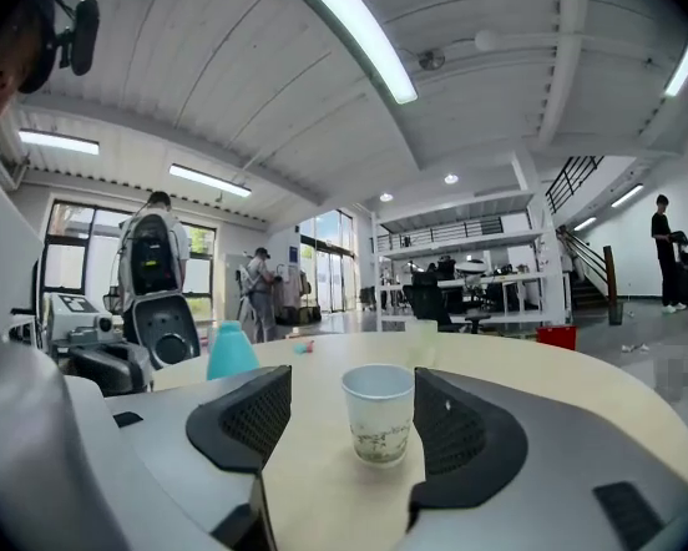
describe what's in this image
A gripper's two dark textured jaws are on either side of a patterned paper cup on a light round table, in a bright high-ceilinged workspace with people, shelving and stairs behind.

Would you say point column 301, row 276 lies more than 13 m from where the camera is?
No.

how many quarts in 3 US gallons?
12 quarts

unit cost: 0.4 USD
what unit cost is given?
0.4 USD

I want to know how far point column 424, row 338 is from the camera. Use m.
About 0.38 m.

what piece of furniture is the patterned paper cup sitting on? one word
table

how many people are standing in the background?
three people

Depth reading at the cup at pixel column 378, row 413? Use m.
About 0.14 m.

